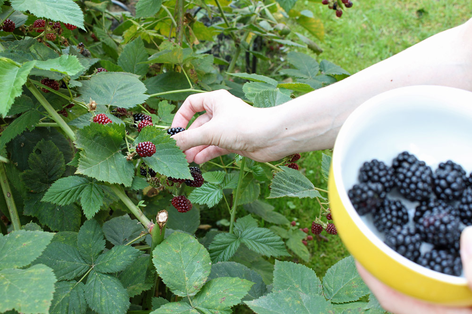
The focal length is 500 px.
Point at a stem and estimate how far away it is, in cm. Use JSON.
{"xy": [237, 194], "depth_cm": 63.8}
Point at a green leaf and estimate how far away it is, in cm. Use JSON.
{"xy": [113, 90], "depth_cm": 59.7}
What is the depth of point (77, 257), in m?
0.538
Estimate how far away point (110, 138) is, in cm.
53.1
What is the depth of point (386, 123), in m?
0.453
